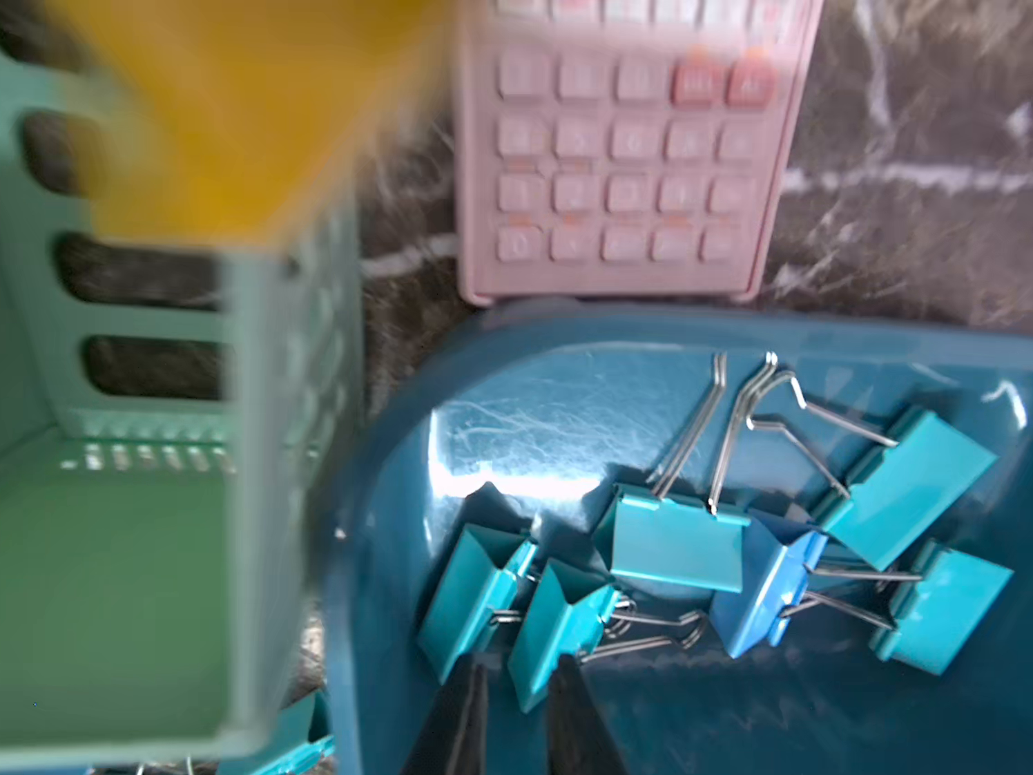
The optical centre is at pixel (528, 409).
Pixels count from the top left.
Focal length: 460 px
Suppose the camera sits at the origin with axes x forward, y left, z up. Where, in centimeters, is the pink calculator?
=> (10.1, -2.5, 6.3)
